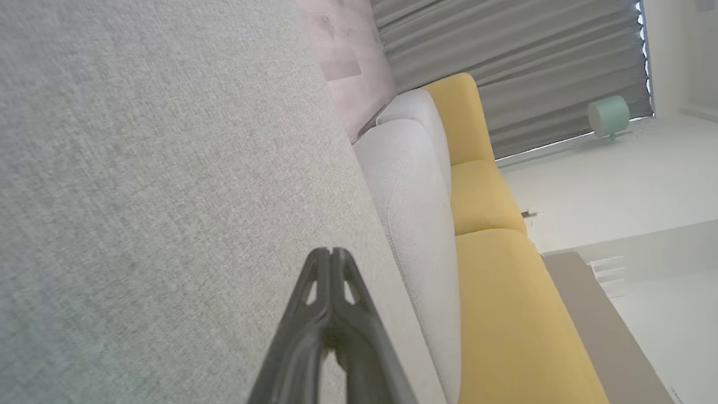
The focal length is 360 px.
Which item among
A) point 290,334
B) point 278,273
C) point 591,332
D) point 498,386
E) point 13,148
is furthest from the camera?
point 591,332

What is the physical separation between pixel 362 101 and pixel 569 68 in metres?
2.253

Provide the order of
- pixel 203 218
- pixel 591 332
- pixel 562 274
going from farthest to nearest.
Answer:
pixel 562 274 > pixel 591 332 > pixel 203 218

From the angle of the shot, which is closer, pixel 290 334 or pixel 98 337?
pixel 290 334

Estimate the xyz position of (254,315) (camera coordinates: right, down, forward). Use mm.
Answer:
(-51, 56, 166)

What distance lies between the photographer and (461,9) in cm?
331.4

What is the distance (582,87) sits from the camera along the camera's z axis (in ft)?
10.990

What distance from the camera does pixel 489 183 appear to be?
223.6cm

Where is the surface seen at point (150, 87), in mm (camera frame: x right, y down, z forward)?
(-89, -49, 147)

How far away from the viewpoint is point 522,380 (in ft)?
2.908

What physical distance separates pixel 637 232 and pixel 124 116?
88.33 inches

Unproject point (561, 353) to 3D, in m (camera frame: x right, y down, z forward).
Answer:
(0.533, 0.402, 0.940)

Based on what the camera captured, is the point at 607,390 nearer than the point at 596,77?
Yes

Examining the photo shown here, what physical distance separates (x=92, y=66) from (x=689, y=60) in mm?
4210

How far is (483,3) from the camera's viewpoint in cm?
327.2

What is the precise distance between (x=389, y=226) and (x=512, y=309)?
28.36 inches

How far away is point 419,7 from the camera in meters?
3.370

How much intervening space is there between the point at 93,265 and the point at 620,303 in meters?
2.210

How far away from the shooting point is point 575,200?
2.354 m

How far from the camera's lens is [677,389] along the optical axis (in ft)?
4.290

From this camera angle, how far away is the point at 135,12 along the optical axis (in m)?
0.151

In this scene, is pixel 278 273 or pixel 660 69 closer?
pixel 278 273

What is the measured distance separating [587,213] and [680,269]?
0.516m
